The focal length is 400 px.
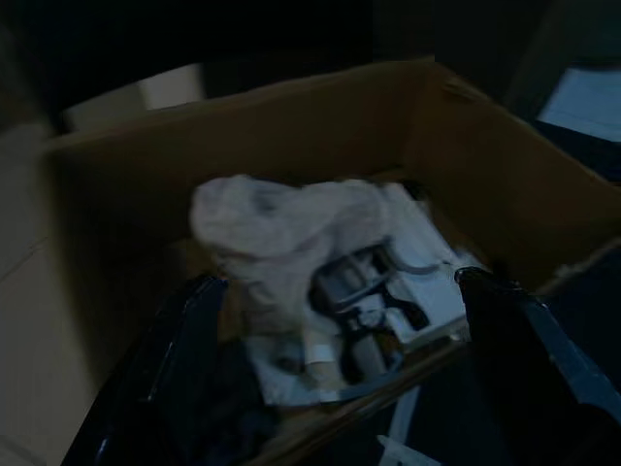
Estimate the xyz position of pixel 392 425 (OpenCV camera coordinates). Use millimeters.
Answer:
(147, 367, 759)

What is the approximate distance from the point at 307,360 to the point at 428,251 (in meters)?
0.182

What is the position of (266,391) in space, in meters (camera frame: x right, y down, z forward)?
(-0.045, 0.148, 0.373)

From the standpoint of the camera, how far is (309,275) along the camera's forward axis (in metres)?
0.394

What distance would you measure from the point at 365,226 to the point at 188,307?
13.35 inches

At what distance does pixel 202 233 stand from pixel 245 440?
191mm

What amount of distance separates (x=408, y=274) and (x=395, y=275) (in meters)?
0.015

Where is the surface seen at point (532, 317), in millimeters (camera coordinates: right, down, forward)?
(42, 17, 78)

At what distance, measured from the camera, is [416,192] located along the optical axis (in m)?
0.582

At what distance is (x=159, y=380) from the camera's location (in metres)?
0.070

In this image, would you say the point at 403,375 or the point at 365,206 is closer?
the point at 403,375

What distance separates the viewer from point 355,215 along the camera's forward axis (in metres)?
0.404

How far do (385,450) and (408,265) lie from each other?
0.466m

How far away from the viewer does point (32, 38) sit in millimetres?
394

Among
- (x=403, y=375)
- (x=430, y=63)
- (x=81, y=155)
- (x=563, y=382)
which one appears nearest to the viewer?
(x=563, y=382)

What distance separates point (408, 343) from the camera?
1.352 feet

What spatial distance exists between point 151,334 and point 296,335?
1.138 ft

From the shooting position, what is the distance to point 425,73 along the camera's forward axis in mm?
520

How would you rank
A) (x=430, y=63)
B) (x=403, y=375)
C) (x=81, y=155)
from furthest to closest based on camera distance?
(x=430, y=63), (x=81, y=155), (x=403, y=375)

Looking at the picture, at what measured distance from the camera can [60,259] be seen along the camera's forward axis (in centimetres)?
27.1

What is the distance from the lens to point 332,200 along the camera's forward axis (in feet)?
1.290

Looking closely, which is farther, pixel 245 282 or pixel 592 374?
pixel 245 282

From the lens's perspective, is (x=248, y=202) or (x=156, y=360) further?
(x=248, y=202)
